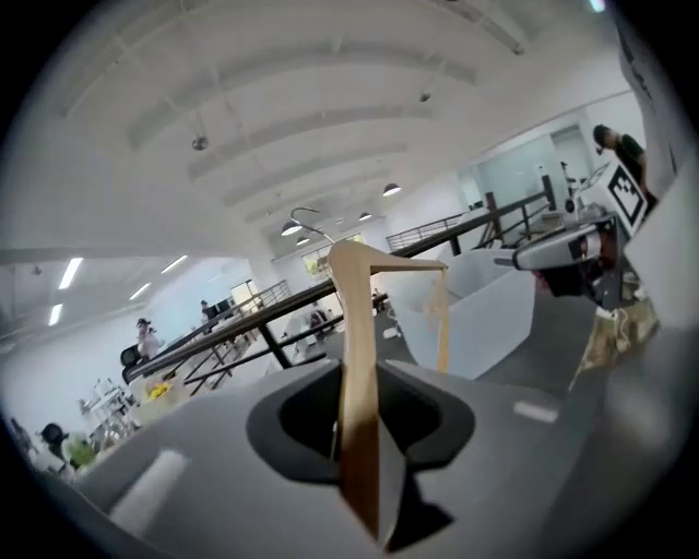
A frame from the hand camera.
Question: Give me the range from the camera to the translucent white container. (in cm)
If it isn't there, say "unknown".
Answer: 28.5

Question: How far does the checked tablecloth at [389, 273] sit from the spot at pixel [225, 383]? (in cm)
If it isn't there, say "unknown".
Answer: unknown

